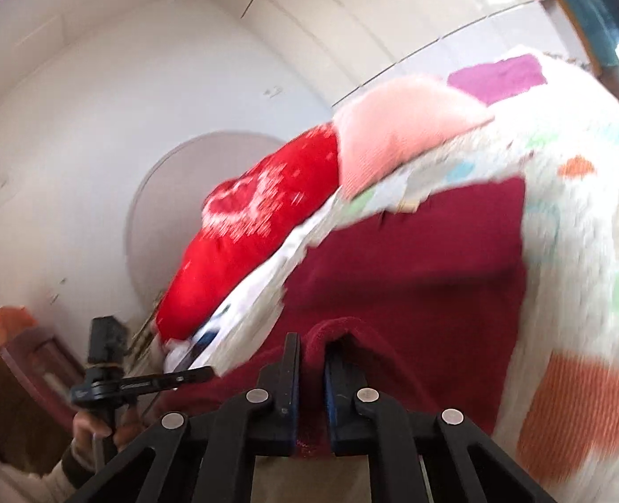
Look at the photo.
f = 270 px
How far away from the viewer does the surface at [290, 492] sit? Give it in cm. -> Around 17.4 cm
Of the surface at [371, 145] and the surface at [281, 81], which has the smaller depth? -> The surface at [371, 145]
Looking at this photo, is the surface at [460, 453] or the surface at [140, 282] farther from where the picture was taken? -> The surface at [140, 282]
Please report the distance between the lens and the surface at [360, 58]. Give it in cm. -> Around 169.6 cm
In this picture, how far from the camera is the surface at [269, 485]? Give it in cm. -> Around 19.2 cm
distance from the surface at [140, 282] to the surface at [290, 492]? Give it in cm. -> Around 151.8 cm
